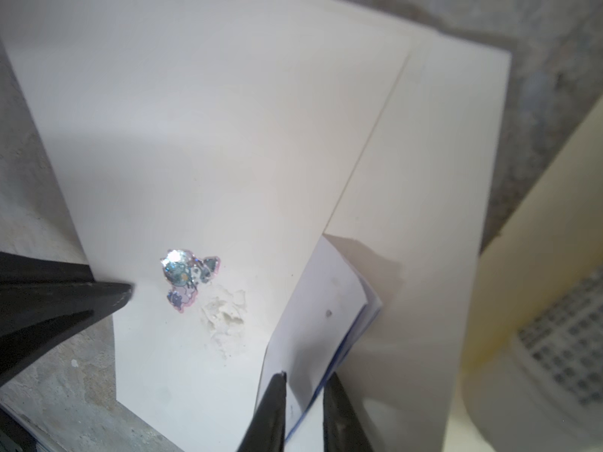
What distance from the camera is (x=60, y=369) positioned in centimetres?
18.8

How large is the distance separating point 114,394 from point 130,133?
16.9cm

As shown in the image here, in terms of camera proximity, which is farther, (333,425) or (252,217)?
(252,217)

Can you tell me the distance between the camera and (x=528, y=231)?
6.8cm

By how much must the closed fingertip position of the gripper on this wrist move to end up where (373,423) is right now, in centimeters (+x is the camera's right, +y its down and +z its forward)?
(3.1, 1.7, 0.6)

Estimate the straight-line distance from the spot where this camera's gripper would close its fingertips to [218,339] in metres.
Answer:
0.046

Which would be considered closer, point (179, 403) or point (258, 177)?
point (258, 177)

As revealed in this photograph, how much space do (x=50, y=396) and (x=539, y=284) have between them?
1.120ft

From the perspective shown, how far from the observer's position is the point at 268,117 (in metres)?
0.082

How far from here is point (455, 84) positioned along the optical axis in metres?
0.066

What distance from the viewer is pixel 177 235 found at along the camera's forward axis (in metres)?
0.110

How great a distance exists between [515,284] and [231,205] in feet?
0.304

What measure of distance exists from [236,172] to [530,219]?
0.088 metres

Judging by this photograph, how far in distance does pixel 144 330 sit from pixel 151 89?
0.113m

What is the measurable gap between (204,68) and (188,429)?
17.7cm

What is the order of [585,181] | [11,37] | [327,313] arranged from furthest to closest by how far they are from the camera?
1. [11,37]
2. [327,313]
3. [585,181]

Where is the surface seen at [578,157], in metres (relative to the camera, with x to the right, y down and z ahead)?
(0.065, -0.015, 0.062)

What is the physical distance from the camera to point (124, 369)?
0.503 feet

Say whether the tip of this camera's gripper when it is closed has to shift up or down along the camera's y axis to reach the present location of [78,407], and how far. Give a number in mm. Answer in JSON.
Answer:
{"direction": "down", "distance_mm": 81}

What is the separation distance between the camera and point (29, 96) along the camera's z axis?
122 mm

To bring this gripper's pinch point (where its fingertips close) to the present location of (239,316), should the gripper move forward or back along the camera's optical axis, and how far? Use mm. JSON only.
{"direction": "forward", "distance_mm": 18}

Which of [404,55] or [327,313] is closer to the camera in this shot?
[404,55]

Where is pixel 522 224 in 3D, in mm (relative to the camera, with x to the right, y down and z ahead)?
(58, 0, 68)

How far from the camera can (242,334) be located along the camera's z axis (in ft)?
0.363

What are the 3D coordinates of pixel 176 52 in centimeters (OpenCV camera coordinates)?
(-4.1, -5.3, 8.7)

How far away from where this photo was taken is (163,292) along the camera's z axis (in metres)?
0.123

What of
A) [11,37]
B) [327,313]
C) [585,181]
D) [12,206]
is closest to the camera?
[585,181]
